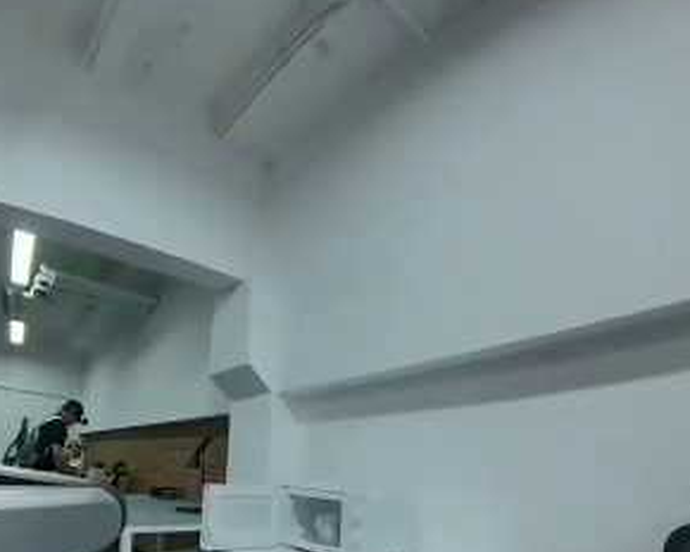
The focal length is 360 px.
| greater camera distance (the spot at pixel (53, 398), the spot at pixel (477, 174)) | spot at pixel (53, 398) |
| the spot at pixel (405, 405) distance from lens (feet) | 5.0 |
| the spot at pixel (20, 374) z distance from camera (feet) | 12.8 |
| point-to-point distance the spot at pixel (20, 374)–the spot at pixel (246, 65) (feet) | 17.7 |
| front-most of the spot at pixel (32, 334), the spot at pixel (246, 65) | spot at pixel (246, 65) |
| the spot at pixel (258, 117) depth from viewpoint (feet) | 7.8 |
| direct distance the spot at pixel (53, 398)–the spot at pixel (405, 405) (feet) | 18.5 |
